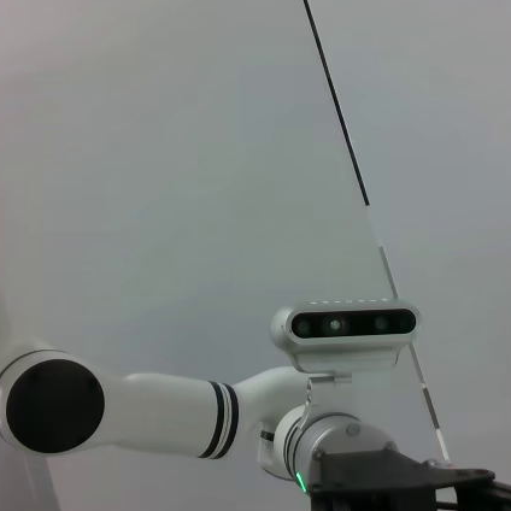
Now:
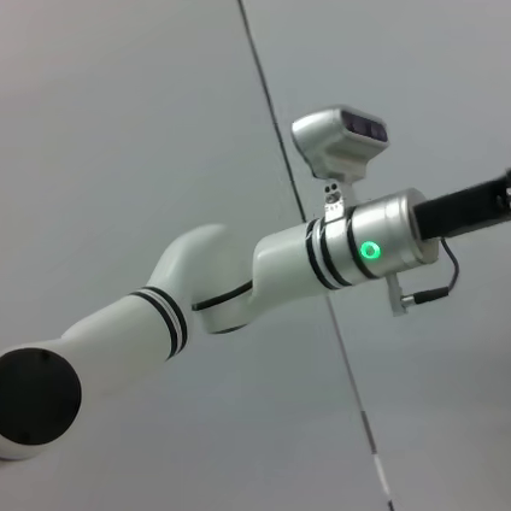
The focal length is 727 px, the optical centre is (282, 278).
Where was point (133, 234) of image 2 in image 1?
[187, 207]
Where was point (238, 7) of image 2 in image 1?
out of view
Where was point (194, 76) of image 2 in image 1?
[247, 42]
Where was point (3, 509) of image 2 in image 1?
[67, 478]
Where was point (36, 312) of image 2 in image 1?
[95, 286]
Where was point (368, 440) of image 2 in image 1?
[428, 417]
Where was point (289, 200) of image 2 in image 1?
[347, 170]
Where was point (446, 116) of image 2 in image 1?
out of view
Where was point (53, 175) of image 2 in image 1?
[108, 148]
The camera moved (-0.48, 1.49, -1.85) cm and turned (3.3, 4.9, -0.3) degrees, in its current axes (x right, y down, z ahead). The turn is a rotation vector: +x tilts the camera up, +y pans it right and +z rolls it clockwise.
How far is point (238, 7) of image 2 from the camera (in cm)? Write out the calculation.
In image 1: out of view, so can't triangulate
Depth by eye ≈ 74.7 cm
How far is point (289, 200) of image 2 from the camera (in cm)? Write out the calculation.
In image 1: (347, 170)
Lens distortion: small
With the camera's turn undone = (347, 170) rotated by (-3.3, -4.9, 0.3) degrees = (285, 213)
Parallax in y = 213 − 200 = 13 px
Pixels from centre = 213 − 278 = -65 px
Depth = (focal length × move down − pixels from centre × move ahead) / parallax = (727 × 1.49 − (-65) × (-1.85)) / 13 = (1083.23 − 120.25) / 13 = 962.98 / 13 = 74.1 cm
